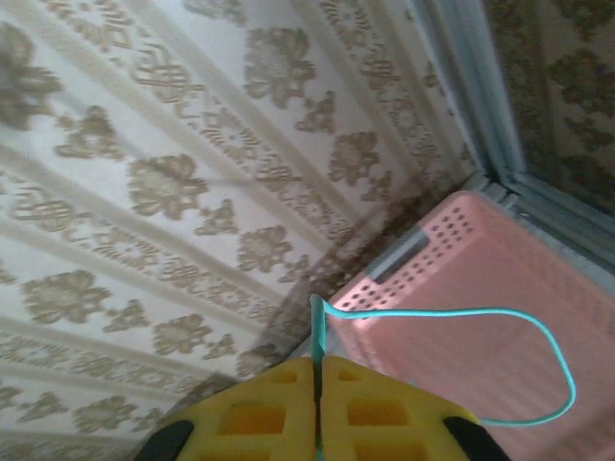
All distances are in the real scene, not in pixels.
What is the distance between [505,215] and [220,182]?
274 mm

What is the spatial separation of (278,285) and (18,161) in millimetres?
289

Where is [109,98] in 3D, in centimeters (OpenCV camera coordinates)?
(-14.4, -9.6, 27.7)

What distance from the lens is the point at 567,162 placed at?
416mm

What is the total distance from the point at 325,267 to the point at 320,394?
0.424 metres

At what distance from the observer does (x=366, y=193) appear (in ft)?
1.493

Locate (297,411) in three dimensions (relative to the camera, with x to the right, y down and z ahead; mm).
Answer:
(-2, 32, 66)

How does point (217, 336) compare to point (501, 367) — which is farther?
point (217, 336)

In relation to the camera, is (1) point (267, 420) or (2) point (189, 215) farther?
(2) point (189, 215)

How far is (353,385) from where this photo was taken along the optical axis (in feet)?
0.246

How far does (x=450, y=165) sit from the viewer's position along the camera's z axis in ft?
1.632

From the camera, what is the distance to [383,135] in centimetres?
41.7

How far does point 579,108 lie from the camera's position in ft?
1.088

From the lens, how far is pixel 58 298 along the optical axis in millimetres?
347

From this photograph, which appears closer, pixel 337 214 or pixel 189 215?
pixel 189 215

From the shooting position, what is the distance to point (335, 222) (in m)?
0.459

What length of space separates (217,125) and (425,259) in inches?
10.84
